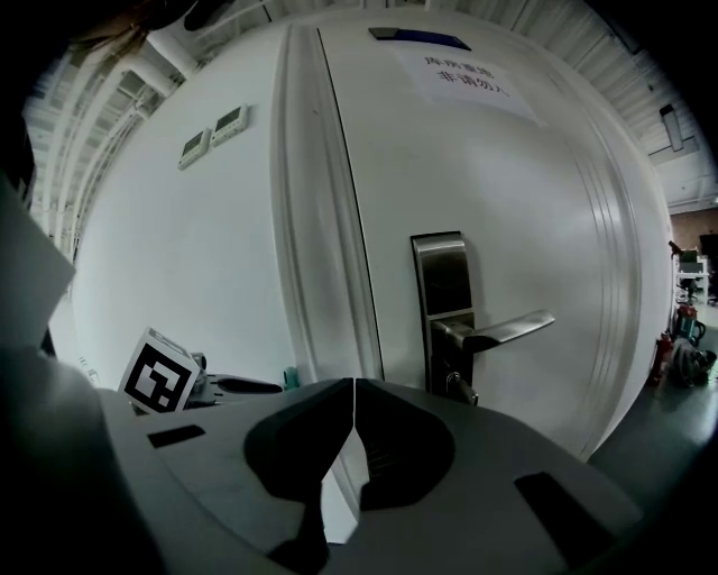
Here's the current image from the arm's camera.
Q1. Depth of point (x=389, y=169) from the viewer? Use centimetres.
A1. 20.9cm or so.

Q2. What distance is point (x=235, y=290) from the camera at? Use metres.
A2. About 0.234m from the camera.

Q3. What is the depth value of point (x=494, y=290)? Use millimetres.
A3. Estimated at 209mm.

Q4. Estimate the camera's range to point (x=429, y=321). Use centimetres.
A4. I'd estimate 20.7cm.

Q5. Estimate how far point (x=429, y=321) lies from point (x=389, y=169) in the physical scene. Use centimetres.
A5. Somewhere around 21.7cm.

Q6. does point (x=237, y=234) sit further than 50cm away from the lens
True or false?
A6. false

